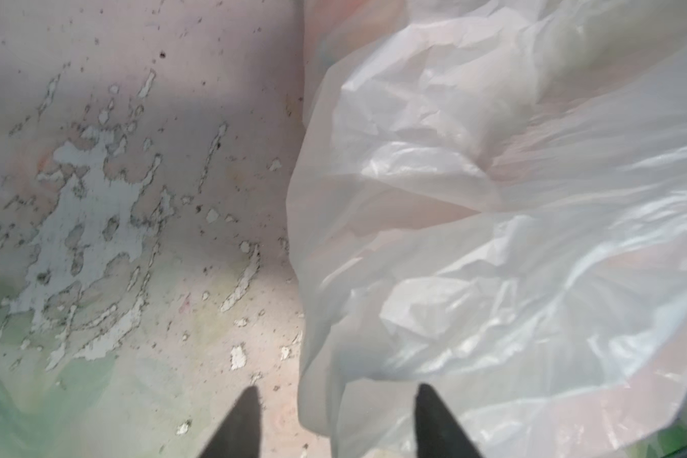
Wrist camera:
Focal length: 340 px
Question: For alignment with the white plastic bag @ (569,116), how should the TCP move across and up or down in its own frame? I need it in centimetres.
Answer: right by 8.7 cm / up by 5.6 cm

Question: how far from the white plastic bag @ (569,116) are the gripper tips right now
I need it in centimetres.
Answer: 12.1 cm

